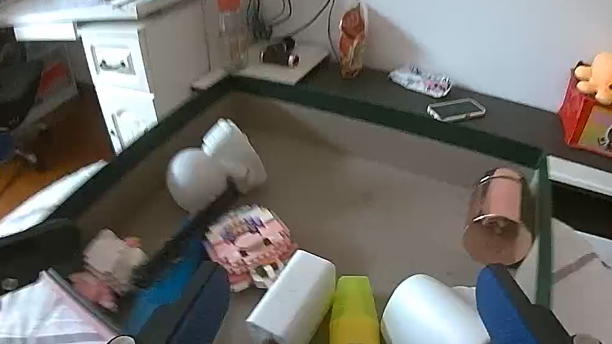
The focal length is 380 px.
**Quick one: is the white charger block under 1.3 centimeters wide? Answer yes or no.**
No.

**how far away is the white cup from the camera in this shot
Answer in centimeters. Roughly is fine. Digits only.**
15

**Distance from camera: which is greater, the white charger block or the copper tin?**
copper tin

